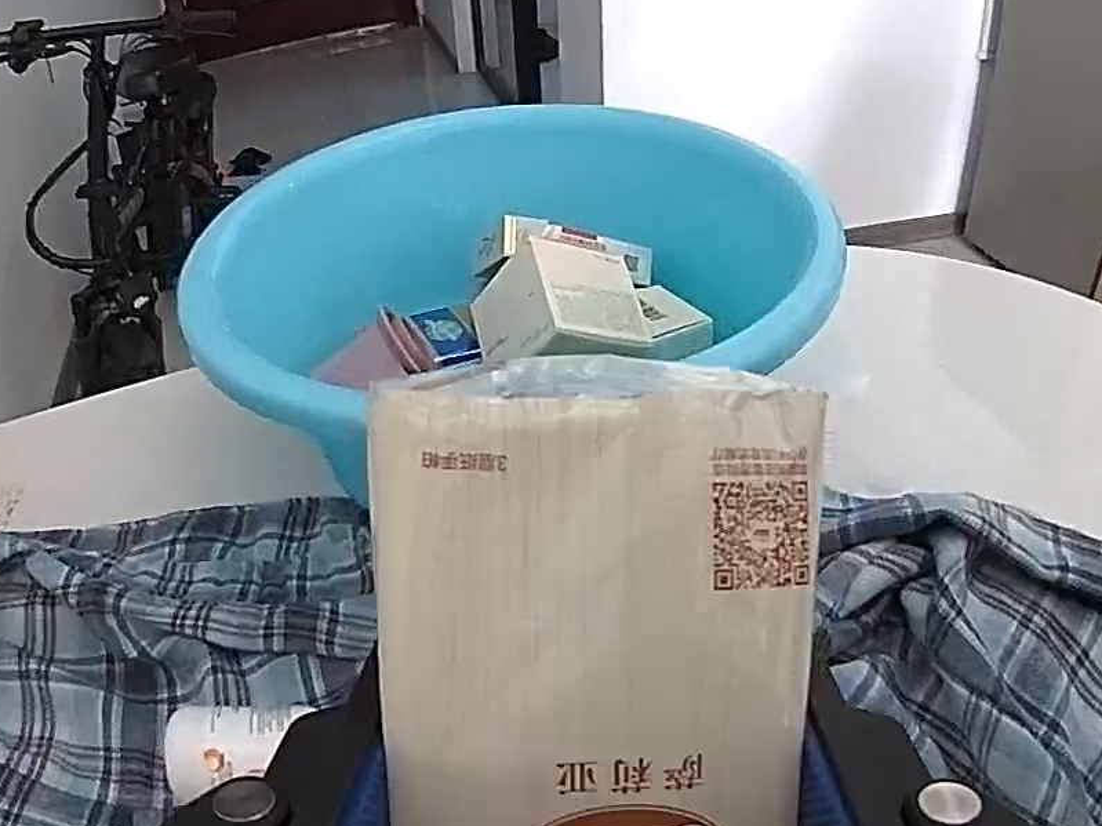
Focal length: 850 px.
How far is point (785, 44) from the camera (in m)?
1.60
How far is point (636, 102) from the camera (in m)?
1.59
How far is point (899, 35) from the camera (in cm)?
165.1
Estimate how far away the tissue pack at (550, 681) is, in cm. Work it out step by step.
Physical span ~ 4.8 cm
Edge pixels: (381, 684), (809, 678)
Span in pixels = sqrt((809 - 381)**2 + (684 - 678)**2) = 428 px
Depth = focal length * physical span / span in pixels = 850 * 4.8 / 428 = 9.5 cm
